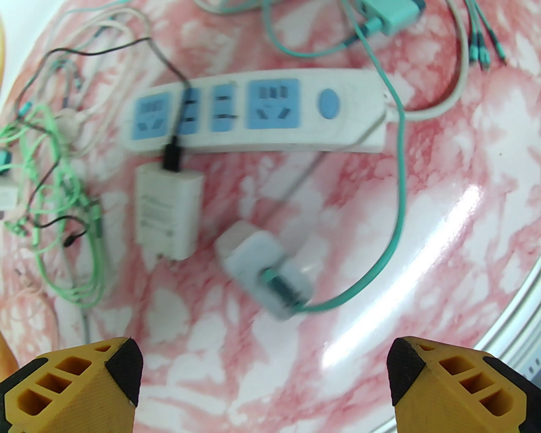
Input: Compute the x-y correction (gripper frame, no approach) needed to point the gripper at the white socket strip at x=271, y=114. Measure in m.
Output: Right: 0.015 m and up: 0.063 m
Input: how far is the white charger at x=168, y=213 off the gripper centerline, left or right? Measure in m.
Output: Left: 0.052 m
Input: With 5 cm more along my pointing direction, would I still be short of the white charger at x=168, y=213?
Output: Yes
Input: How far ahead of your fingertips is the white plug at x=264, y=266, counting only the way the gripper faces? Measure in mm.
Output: 53 mm
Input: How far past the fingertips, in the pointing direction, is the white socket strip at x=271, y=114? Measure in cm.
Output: 11.5 cm
